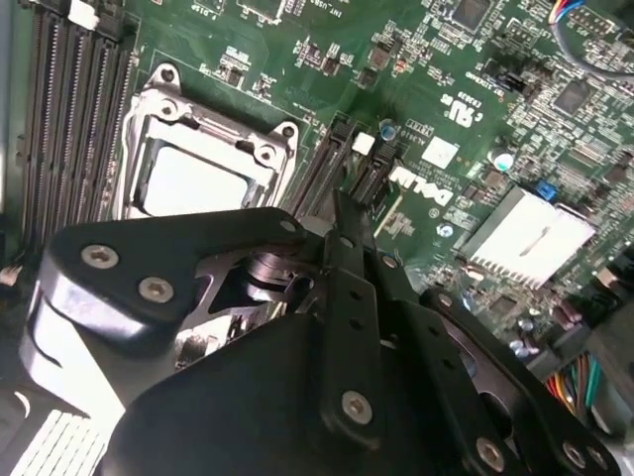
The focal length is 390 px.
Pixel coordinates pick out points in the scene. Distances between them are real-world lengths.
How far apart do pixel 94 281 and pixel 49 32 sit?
5.55 inches

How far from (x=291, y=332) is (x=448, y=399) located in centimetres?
3.4

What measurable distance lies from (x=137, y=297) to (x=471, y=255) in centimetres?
17.2

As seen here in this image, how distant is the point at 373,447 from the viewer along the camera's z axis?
0.200ft

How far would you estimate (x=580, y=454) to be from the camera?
0.267 feet

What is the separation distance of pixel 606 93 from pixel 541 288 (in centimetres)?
10.5

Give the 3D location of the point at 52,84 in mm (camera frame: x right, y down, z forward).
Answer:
(-114, -65, 167)

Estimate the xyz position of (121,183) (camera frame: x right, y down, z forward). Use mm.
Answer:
(-96, -25, 192)

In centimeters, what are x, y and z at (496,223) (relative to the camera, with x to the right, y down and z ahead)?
(8.8, -0.6, 19.0)

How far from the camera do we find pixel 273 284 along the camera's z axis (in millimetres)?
115

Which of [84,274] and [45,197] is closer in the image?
[84,274]

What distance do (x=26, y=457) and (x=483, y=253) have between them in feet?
0.890

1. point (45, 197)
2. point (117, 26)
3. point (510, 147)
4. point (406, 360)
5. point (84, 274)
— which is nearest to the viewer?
point (84, 274)

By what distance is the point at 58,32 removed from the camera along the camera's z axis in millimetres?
154

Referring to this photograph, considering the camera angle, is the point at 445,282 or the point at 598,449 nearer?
the point at 598,449

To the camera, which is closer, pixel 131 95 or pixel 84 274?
pixel 84 274

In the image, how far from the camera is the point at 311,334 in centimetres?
8.6

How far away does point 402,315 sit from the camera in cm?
10.1

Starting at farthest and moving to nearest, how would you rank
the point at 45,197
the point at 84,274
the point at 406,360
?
the point at 45,197
the point at 406,360
the point at 84,274

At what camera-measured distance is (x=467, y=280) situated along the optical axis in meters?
0.220

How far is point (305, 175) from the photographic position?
0.187 meters

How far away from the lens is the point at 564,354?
22.1 cm
